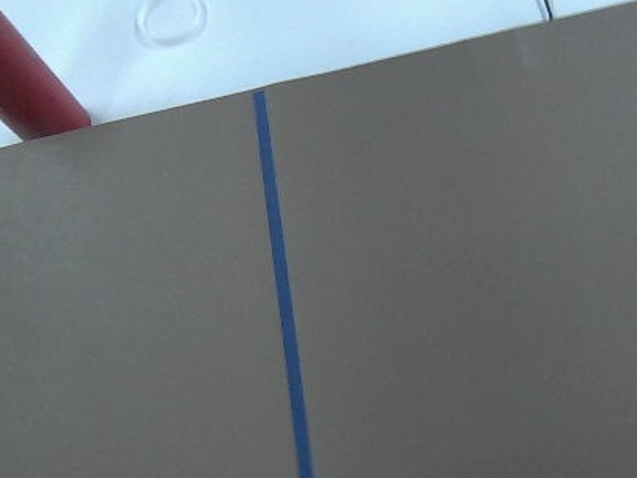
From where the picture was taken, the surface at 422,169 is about 53.4 cm away.
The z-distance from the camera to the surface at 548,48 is 55.3 cm.
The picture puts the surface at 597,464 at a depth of 43.3 cm.
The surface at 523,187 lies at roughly 51.3 cm from the camera.
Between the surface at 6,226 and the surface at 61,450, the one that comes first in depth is the surface at 61,450.
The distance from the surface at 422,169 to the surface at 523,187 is 7.3 cm.
